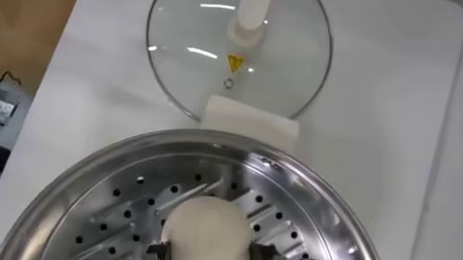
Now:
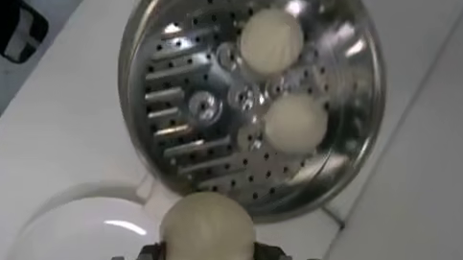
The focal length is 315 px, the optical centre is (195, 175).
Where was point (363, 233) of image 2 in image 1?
out of view
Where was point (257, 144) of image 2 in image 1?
out of view
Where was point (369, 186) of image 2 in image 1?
out of view
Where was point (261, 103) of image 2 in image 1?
out of view
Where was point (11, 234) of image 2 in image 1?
out of view
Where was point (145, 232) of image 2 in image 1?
out of view
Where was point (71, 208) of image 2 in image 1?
out of view
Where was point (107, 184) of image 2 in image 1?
out of view
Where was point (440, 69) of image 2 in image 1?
[453, 131]
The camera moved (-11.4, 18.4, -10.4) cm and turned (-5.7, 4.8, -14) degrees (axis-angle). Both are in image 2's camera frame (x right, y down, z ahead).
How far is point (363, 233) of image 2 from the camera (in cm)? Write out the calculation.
Match in image 1: out of view, so can't triangulate
Depth ≈ 58.7 cm
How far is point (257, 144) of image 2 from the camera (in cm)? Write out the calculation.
Match in image 1: out of view, so can't triangulate
Depth ≈ 40.1 cm
